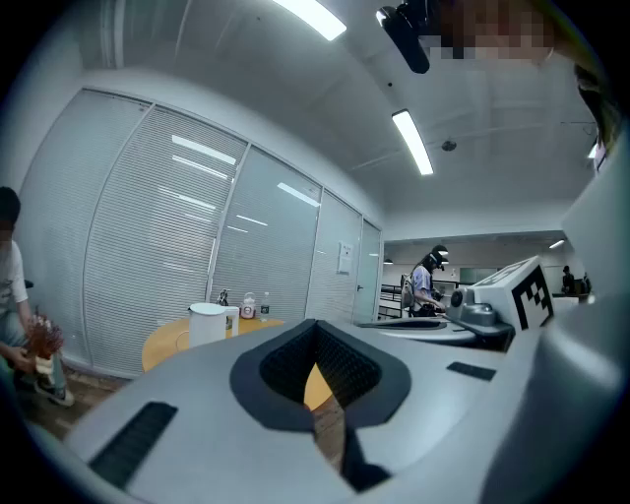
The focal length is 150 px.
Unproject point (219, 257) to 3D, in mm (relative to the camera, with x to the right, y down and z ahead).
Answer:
(-778, 62, 1077)

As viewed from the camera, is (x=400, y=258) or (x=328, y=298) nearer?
(x=328, y=298)

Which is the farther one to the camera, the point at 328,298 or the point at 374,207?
the point at 374,207

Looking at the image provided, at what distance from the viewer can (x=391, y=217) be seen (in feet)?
10.45

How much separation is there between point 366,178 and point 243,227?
103.78 inches

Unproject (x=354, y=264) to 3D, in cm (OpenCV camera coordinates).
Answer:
(63.8, 23.4, 233.2)

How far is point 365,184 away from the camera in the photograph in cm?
274.0

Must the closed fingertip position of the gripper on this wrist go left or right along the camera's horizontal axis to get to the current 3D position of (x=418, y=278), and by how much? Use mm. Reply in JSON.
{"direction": "right", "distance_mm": 1051}

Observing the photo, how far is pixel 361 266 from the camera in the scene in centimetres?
246.7

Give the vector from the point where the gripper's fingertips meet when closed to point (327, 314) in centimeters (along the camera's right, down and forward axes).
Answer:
(15.2, 80.7, 175.9)

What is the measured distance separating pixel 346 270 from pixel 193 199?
78.51 inches

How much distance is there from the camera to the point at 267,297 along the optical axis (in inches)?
42.20

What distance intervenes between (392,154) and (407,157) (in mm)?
553

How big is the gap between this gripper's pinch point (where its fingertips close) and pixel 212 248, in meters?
1.25

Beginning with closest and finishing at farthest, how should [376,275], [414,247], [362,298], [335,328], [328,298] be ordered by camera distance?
[335,328] → [328,298] → [362,298] → [376,275] → [414,247]

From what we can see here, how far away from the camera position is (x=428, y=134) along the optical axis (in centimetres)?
170.6

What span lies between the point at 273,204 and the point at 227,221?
1.572 ft

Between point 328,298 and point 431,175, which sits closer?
point 328,298

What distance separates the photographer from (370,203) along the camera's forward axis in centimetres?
283.0

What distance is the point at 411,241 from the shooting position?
2.88 m

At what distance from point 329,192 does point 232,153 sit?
1286mm

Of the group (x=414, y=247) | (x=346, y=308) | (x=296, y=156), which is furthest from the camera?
(x=414, y=247)

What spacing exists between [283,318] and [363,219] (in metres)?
2.09

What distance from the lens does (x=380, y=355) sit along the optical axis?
5.4 centimetres

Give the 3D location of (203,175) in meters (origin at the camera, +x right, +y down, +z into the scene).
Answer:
(-0.919, -0.610, 0.974)

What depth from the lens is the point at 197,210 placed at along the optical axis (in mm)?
963

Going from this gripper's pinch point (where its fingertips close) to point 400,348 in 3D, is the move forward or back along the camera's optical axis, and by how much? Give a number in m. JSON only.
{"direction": "back", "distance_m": 0.054}
